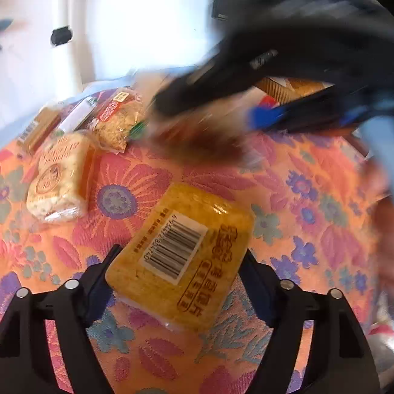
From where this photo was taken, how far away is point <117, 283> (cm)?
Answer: Roughly 7.4 centimeters
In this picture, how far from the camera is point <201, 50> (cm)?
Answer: Roughly 41.4 centimeters
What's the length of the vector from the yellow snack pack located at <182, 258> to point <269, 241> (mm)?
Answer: Roughly 83 millimeters
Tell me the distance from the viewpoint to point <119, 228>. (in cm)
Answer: Roughly 12.6 centimeters
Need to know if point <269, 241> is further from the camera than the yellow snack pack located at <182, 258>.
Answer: Yes
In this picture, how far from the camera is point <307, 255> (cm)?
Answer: Roughly 13.5 centimeters
